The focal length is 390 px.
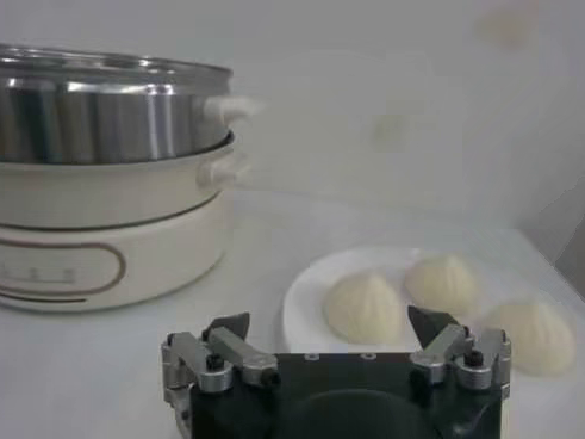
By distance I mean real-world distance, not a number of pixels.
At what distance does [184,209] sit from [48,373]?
17.3 centimetres

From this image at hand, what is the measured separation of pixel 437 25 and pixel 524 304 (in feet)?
1.418

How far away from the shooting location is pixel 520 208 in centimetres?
66.7

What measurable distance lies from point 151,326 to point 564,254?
0.703 m

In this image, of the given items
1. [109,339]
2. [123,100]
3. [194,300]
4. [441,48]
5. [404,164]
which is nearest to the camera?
[123,100]

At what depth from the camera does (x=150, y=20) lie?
67.0cm

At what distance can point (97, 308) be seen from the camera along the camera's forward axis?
0.369m

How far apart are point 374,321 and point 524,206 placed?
1.515 feet

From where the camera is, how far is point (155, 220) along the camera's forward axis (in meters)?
0.367

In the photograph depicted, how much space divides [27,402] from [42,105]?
21.4cm

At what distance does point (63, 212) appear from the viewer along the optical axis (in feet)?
1.067

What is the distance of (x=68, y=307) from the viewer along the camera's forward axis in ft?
1.178

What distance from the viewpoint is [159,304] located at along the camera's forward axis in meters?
0.403

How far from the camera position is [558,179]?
0.637 metres

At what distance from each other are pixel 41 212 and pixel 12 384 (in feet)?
0.430

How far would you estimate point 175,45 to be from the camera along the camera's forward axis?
675 mm

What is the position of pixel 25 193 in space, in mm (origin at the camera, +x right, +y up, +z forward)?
(-207, 20, 314)

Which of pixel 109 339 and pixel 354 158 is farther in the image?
pixel 354 158

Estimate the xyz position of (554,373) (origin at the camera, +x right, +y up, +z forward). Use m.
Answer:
(0.231, -0.136, 0.329)

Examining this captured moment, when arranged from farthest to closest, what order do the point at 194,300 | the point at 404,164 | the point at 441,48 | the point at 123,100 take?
1. the point at 404,164
2. the point at 441,48
3. the point at 194,300
4. the point at 123,100

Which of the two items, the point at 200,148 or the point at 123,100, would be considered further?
the point at 200,148

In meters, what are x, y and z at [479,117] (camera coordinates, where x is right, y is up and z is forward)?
(0.303, 0.165, 0.621)

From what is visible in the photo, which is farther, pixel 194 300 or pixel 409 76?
pixel 409 76
